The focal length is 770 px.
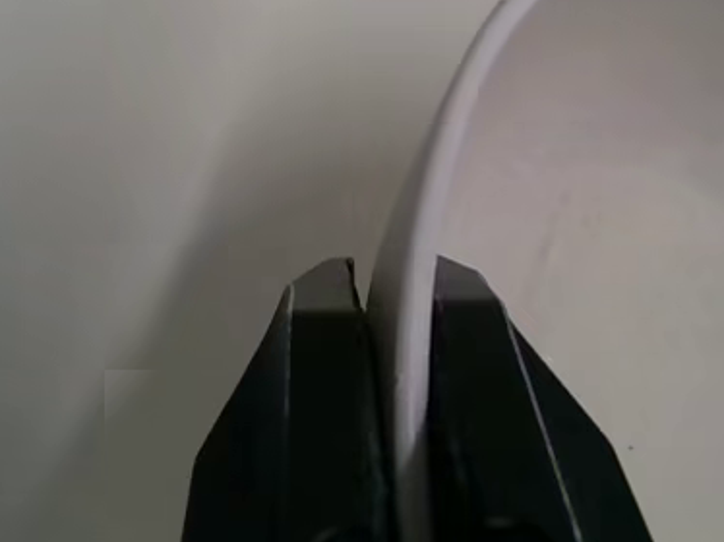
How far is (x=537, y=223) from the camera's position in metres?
0.13

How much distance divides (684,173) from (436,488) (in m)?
0.10

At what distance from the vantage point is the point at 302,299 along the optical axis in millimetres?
74

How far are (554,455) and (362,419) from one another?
1.6 centimetres

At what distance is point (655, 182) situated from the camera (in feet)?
0.45

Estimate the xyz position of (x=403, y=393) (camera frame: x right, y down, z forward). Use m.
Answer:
(0.004, 0.011, 0.068)

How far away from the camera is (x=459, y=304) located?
7.5cm

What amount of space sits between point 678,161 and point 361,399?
0.10 m

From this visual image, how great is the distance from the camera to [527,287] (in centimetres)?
12.8

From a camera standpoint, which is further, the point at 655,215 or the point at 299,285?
the point at 655,215

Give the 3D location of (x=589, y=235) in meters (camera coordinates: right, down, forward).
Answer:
(0.039, -0.006, 0.133)

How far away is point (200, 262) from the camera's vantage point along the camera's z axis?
0.497 feet

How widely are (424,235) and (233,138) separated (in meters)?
0.10

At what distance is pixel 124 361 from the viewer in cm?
13.9

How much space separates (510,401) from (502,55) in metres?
0.04

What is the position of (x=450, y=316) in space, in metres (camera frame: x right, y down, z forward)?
(0.008, 0.004, 0.073)

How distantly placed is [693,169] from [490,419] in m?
0.10

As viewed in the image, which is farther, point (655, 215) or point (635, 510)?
point (655, 215)

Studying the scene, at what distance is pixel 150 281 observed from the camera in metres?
0.15

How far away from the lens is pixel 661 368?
13.7 centimetres
